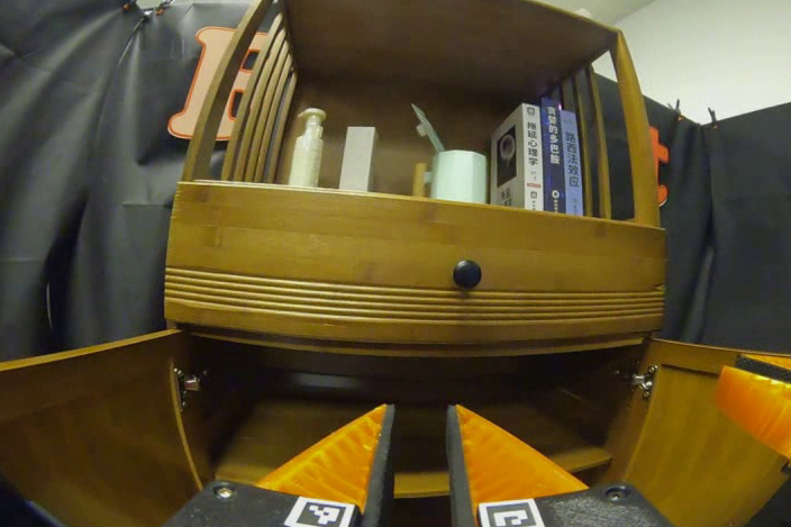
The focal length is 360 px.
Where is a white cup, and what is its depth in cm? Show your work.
Pixel: (455, 178)
Endpoints: (425, 176), (487, 176)
Size in pixels = 487 - 425 = 62 px
Physical size: about 8.3 cm
Distance from the camera = focal length * physical size / size in pixels = 360 * 8.3 / 62 = 48.2 cm
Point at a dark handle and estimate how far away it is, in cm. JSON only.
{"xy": [465, 273], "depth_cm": 28.4}
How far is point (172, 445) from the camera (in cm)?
20.3
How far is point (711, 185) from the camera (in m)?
0.86
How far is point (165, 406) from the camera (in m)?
0.21
